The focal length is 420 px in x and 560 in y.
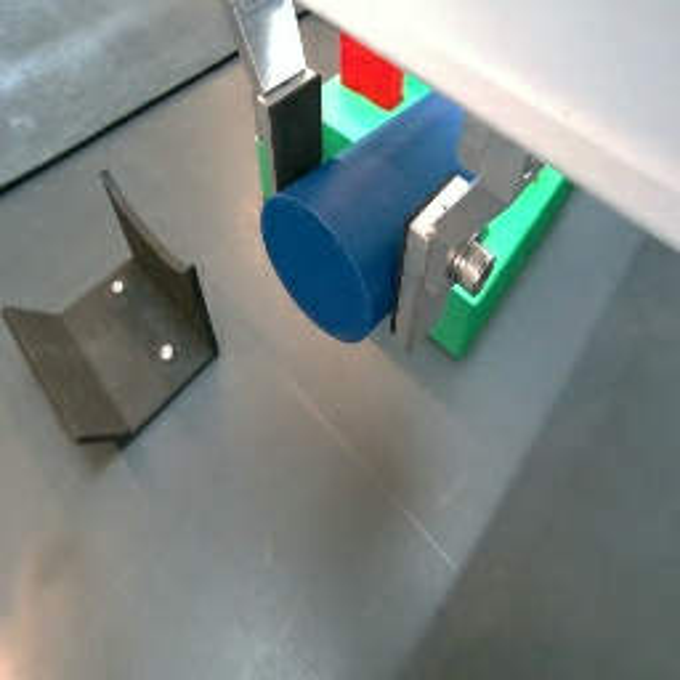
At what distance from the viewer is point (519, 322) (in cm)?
33.9

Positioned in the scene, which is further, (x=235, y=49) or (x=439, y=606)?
(x=235, y=49)

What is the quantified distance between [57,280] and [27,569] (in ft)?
0.64

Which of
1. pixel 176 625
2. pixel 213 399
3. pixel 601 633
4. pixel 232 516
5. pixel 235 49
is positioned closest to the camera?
pixel 601 633

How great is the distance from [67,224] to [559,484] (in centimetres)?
45.0

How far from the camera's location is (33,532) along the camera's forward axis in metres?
0.27

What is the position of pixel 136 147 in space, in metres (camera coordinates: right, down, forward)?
(-0.219, -0.161, 0.460)

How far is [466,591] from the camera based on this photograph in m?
0.23

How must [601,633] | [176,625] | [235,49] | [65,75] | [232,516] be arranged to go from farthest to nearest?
1. [235,49]
2. [65,75]
3. [232,516]
4. [176,625]
5. [601,633]

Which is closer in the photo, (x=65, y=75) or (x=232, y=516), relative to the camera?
(x=232, y=516)

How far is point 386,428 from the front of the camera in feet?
0.97

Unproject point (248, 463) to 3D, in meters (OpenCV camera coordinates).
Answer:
(-0.058, 0.064, 0.286)

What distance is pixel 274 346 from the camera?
33.1cm

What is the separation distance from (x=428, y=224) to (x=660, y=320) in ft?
0.91

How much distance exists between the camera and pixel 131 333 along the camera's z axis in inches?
13.02

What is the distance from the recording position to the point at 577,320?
339 millimetres

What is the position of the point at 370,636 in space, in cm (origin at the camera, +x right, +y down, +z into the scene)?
(2.2, 12.7, 23.6)

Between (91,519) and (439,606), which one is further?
(91,519)

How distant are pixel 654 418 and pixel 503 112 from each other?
23.5 cm

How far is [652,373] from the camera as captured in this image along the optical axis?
0.851 feet

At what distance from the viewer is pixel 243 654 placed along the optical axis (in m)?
0.23

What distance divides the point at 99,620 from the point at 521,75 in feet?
0.95

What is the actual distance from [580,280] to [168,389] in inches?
13.73
